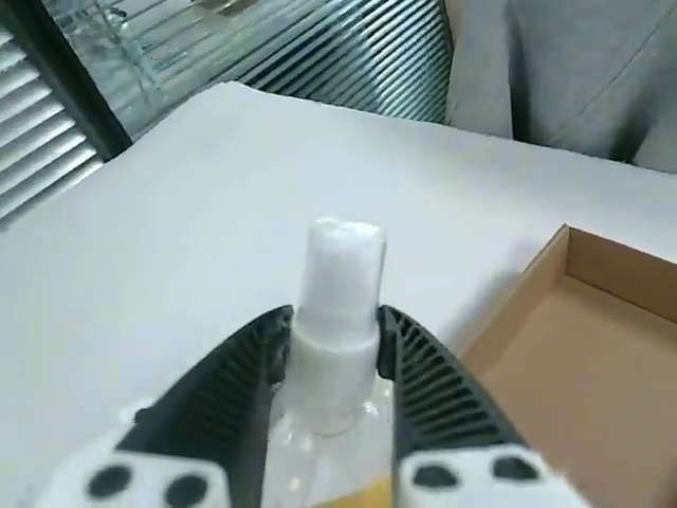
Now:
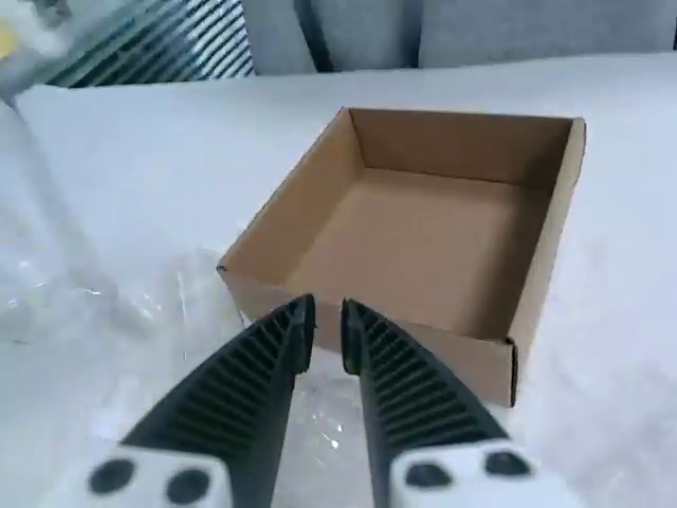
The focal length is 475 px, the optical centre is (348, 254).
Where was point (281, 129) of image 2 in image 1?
[461, 186]
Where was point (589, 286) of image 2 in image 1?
out of view
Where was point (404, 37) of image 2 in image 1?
[626, 132]
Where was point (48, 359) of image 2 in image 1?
hidden
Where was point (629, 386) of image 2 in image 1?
out of view
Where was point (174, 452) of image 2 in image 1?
on the gripper
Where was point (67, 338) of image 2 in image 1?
hidden
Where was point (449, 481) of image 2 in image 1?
on the gripper
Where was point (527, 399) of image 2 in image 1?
out of view
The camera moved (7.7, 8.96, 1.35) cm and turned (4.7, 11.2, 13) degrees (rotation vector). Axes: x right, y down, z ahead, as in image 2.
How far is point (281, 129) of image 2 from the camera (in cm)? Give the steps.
In image 1: (461, 186)
Lens distortion: small
With the camera's turn undone = (461, 186) rotated by (-4.7, -11.2, -13) degrees = (353, 214)
Parallax in y = 214 - 129 = 85 px
Pixels from centre = 214 - 254 = -40 px
Depth = (focal length × move down - pixels from centre × move ahead) / parallax = (475 × 8.96 - (-40) × 1.35) / 85 = (4256 - (-54)) / 85 = 4310 / 85 = 50.7 cm
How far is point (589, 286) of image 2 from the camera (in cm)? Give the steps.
In image 1: out of view, so can't triangulate
Estimated depth ≈ 28.0 cm
